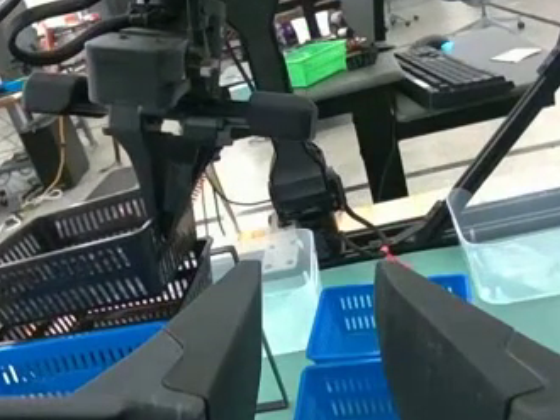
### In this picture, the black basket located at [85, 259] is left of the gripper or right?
Left.

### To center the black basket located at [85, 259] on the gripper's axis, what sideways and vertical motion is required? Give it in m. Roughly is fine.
Left by 0.14 meters, down by 0.12 meters.

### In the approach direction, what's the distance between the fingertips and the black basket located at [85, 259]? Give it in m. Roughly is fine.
0.24 meters.

